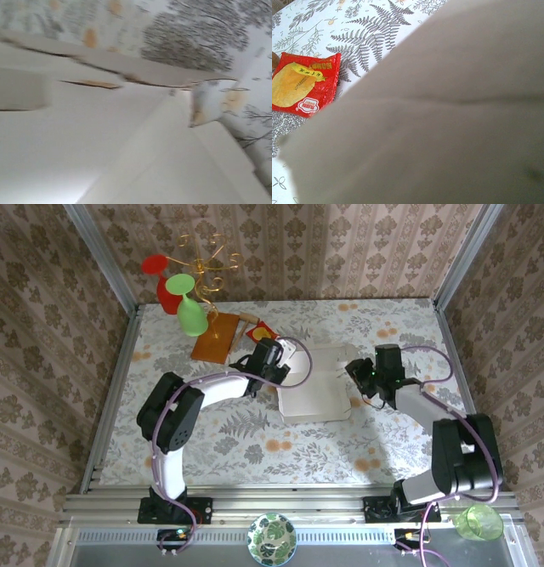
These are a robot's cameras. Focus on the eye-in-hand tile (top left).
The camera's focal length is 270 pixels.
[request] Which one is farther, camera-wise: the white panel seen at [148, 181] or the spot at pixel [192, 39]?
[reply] The white panel seen at [148, 181]
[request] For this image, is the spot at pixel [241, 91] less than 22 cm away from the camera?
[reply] Yep
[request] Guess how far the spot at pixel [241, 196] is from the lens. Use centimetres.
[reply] 16.2 cm
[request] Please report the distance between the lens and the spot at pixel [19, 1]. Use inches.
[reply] 14.6 in
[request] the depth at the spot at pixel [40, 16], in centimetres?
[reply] 33.2 cm
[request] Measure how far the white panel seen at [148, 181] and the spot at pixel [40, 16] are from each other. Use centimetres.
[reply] 23.7 cm
